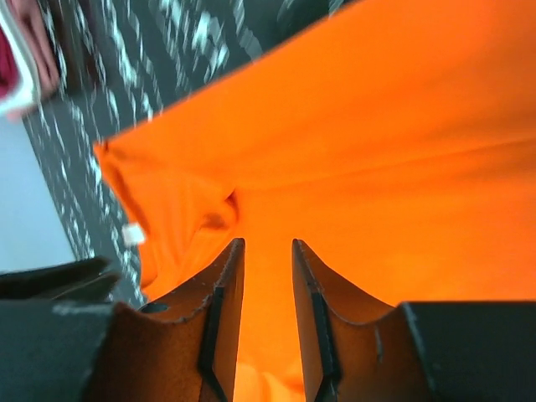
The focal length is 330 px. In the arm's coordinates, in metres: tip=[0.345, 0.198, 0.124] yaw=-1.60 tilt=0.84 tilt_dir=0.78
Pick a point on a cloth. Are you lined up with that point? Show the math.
Cloth: pixel (374, 141)
Where the gripper would land if it went straight down: (364, 192)
Offset right in the image ~ 0.006 m
Offset up in the image ~ 0.036 m
Image right, in the arm's axes = (cos(yaw), sin(yaw)) = (cos(-1.60), sin(-1.60)) = (-0.029, -1.000)
Image up, in the arm's axes = (-sin(yaw), cos(yaw)) = (1.000, -0.029)
Move = offset right * image right + offset up * image up = 0.006 * (-0.029, -1.000) + 0.036 * (1.000, -0.029) = (0.036, -0.007) m
Target = tip + move = (0.345, 0.198) + (0.036, -0.007) = (0.381, 0.191) m
Length of the move = sqrt(0.036**2 + (-0.007)**2) = 0.037 m
Lined up (within 0.02 m)? 0.037 >= 0.02, so no
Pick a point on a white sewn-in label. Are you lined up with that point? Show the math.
White sewn-in label: pixel (132, 232)
Where the gripper would land if it went straight down: (364, 192)
Offset right in the image ~ -0.314 m
Offset up in the image ~ -0.109 m
Image right, in the arm's axes = (cos(yaw), sin(yaw)) = (cos(-1.60), sin(-1.60)) = (-0.029, -1.000)
Image up, in the arm's axes = (-sin(yaw), cos(yaw)) = (1.000, -0.029)
Move = offset right * image right + offset up * image up = -0.314 * (-0.029, -1.000) + (-0.109) * (1.000, -0.029) = (-0.100, 0.317) m
Target = tip + move = (0.345, 0.198) + (-0.100, 0.317) = (0.245, 0.515) m
Length of the move = sqrt((-0.100)**2 + 0.317**2) = 0.332 m
Lined up (within 0.02 m)? 0.332 >= 0.02, so no
